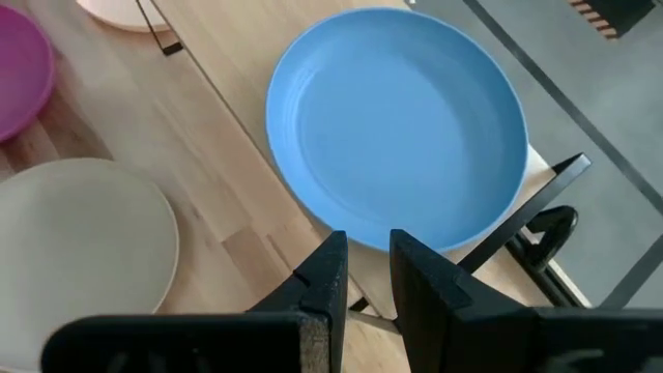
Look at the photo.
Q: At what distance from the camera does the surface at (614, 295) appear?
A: 1.316 m
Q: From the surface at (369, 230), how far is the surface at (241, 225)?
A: 0.205 m
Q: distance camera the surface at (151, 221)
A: 0.365 m
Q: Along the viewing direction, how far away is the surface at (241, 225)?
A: 0.380 m
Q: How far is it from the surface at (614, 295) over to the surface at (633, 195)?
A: 0.480 m
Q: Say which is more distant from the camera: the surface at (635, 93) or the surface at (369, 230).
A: The surface at (635, 93)
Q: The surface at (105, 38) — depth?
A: 0.421 m
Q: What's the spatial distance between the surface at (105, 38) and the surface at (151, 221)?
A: 0.249 m
